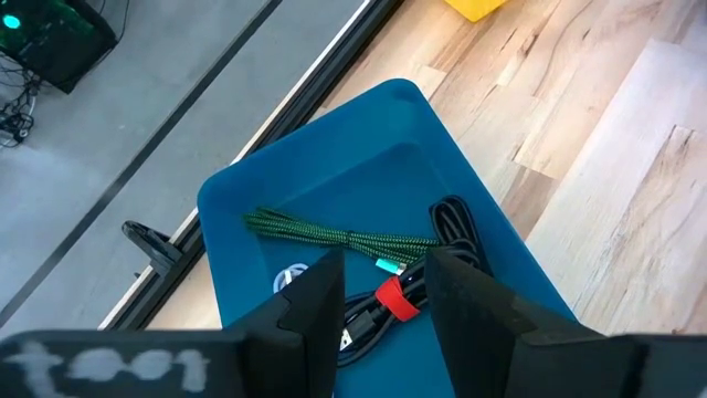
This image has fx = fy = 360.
(1) How do I reposition the tool tip sideways and up or down so it's aimed at the red strap at 389,293? Answer in a sentence.
Solution: For the TCP to aim directly at the red strap at 389,293, the required in-plane correction is 11 millimetres to the right and 80 millimetres down.
(2) What's the forward offset of the red strap at 389,293 from the fingertips along the tool axis? Answer in a sentence.
Solution: Counting only the direction the gripper points, the red strap at 389,293 is ahead of the jaw tips by 103 millimetres.
